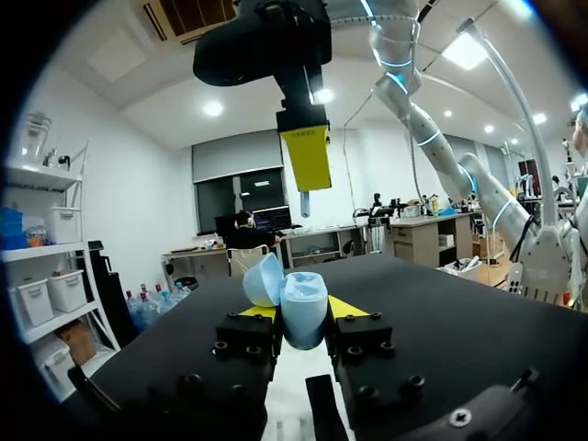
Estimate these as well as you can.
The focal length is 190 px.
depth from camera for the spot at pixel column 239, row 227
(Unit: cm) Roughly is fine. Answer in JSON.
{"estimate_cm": 191}

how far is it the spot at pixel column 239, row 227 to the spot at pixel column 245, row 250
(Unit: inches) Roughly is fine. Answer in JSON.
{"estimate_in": 11}

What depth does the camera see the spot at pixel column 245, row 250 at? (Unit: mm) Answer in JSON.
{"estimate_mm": 1787}

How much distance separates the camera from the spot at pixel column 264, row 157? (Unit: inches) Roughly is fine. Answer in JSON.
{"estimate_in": 116}

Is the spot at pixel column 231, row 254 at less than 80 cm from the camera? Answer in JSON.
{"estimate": false}

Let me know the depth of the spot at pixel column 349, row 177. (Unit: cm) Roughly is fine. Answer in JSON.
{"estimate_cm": 298}

